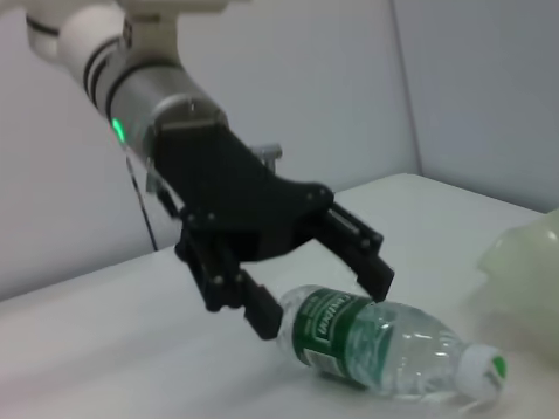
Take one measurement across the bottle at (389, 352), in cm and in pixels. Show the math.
Actual size ≈ 6.4 cm
Endpoints: (381, 396), (400, 303)
Apparent size = sqrt((400 - 381)^2 + (396 - 303)^2) = 95 px
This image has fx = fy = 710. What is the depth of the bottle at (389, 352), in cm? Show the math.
Distance = focal length * actual size / apparent size = 710 * 6.4 / 95 = 47.8 cm
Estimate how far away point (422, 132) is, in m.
0.954
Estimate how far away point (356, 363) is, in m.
0.471
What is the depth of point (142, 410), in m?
0.530
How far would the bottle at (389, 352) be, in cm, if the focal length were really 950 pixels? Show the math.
Distance = focal length * actual size / apparent size = 950 * 6.4 / 95 = 64.0 cm
